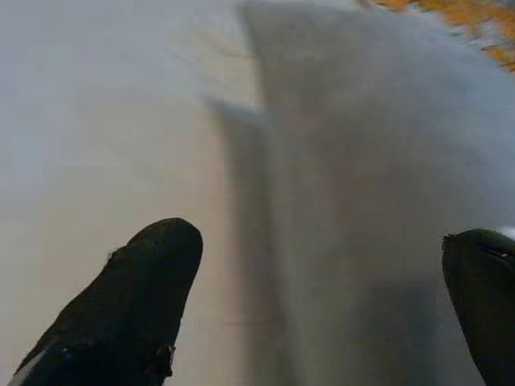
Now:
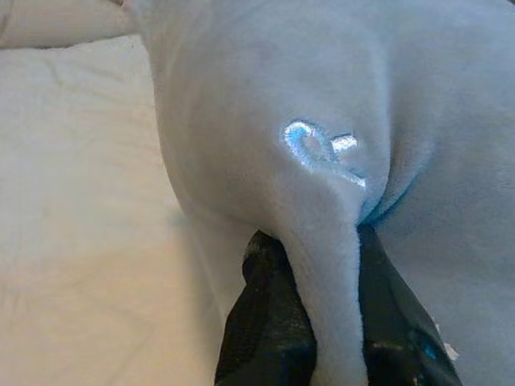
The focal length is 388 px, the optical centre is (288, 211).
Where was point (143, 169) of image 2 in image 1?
[159, 14]
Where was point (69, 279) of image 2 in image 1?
[58, 102]
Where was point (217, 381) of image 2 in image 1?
on the gripper
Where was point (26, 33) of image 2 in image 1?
out of view
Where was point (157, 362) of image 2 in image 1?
hidden
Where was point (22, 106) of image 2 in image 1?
out of view
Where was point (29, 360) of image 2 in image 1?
out of view
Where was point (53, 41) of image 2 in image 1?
out of view
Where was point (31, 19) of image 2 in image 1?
out of view
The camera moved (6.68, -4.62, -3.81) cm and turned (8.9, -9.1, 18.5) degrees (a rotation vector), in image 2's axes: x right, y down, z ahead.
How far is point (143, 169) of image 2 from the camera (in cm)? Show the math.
Match in image 1: (159, 14)
Lens distortion: small
Without the rotation = (159, 14) rotated by (-8.9, 9.1, -18.5) degrees = (188, 127)
Parallax in x = 188 − 143 = 45 px
Pixels from centre = 188 − 288 = -100 px
Depth = (focal length × move right − pixels from centre × move ahead) ÷ parallax = (388 × 6.68 − (-100) × (-3.81)) ÷ 45 = (2591.84 − 381) ÷ 45 = 2210.84 ÷ 45 = 49.1 cm
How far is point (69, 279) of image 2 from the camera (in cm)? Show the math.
Match in image 1: (58, 102)
Lens distortion: small
Without the rotation = (58, 102) rotated by (-8.9, 9.1, -18.5) degrees = (126, 231)
Parallax in x = 126 − 69 = 57 px
Pixels from centre = 126 − 288 = -162 px
Depth = (focal length × move right − pixels from centre × move ahead) ÷ parallax = (388 × 6.68 − (-162) × (-3.81)) ÷ 57 = (2591.84 − 617.22) ÷ 57 = 1974.62 ÷ 57 = 34.6 cm
